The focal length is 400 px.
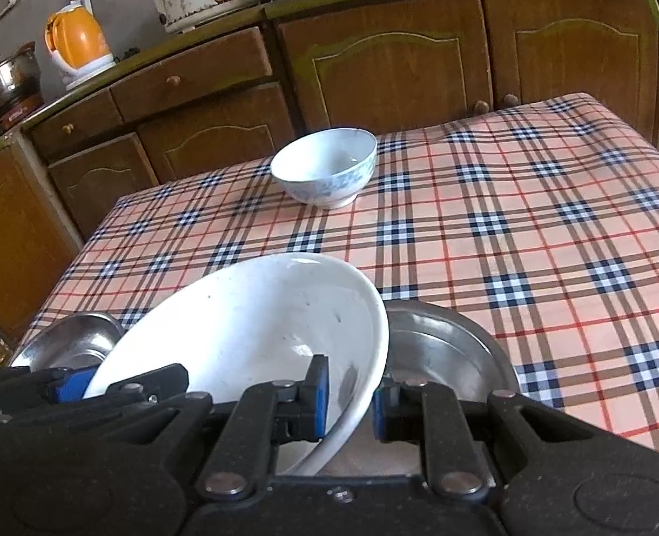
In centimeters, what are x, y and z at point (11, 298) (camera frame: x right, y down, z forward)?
(-103.3, 9.5, 100.0)

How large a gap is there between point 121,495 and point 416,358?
0.243m

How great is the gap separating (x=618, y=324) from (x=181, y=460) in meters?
0.329

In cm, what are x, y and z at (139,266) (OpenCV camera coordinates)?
(-26.3, -0.2, 51.4)

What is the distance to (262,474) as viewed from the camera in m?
0.061

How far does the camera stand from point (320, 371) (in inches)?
4.94

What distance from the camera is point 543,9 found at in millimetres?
532

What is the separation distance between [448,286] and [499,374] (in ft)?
0.460

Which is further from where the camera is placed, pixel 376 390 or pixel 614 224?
pixel 614 224

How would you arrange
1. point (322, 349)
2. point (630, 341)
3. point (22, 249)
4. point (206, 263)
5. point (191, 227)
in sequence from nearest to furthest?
1. point (322, 349)
2. point (630, 341)
3. point (206, 263)
4. point (191, 227)
5. point (22, 249)

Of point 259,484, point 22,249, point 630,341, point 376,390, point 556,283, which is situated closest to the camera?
point 259,484

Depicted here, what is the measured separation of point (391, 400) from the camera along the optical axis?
0.102 meters

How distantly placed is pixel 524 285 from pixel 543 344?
0.067 m

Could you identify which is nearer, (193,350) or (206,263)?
(193,350)

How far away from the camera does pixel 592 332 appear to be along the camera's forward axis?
26.9 centimetres

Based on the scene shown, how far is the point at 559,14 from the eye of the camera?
0.528 metres

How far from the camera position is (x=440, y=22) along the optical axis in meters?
0.596

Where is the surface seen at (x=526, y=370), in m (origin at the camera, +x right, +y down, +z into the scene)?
(0.146, 0.076, 0.267)

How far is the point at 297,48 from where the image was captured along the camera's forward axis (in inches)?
26.39

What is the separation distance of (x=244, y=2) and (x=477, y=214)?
77.6cm

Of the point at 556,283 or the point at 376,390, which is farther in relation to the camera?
the point at 556,283

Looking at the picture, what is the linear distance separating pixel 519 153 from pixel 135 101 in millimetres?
766

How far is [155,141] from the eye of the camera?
2.777 feet
